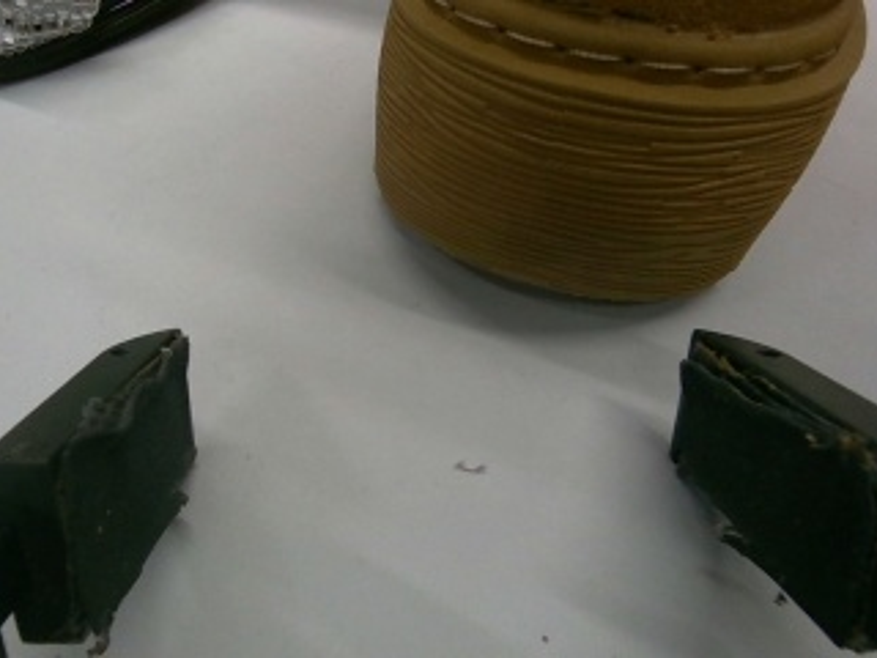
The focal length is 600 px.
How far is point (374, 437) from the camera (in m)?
0.103
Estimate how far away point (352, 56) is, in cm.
18.1
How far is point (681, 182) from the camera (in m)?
0.091
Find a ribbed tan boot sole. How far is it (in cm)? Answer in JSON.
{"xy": [596, 143], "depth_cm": 8.9}
